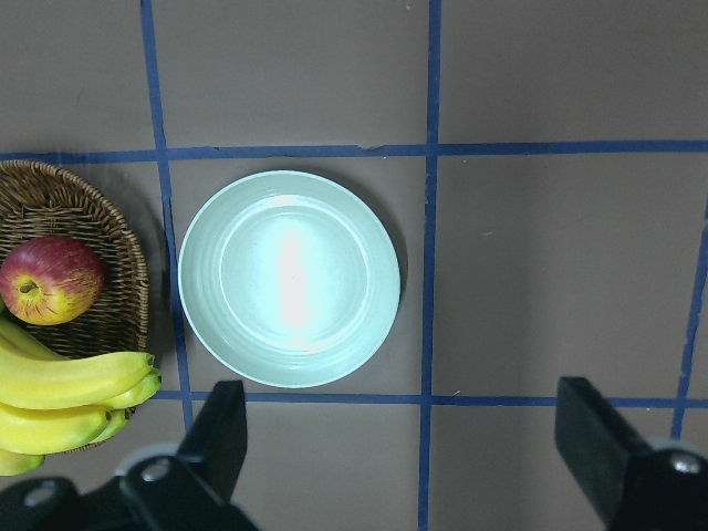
Please tell me the depth of point (404,483) as seen from the camera. (in cm) Round it. approximately 53 centimetres
Tell me which of point (215,365) and point (573,469) is more distant from the lens. point (215,365)
Which is more close to camera, point (155,493) or point (631,133)? point (155,493)
Say how far point (404,483) is from point (631,133). (in cm) Round it. approximately 39 centimetres
how far away is point (250,505) from the camera in this shot
(in cm) Round it. approximately 54 centimetres
i need the depth for point (654,456)
(in cm) Round it. approximately 11 centimetres
how far away is point (155,493) from point (654,456)
(in cm) Round it. approximately 10 centimetres
How far do you reckon point (573,469) is from point (250,505), in cm? Round it. approximately 49 centimetres
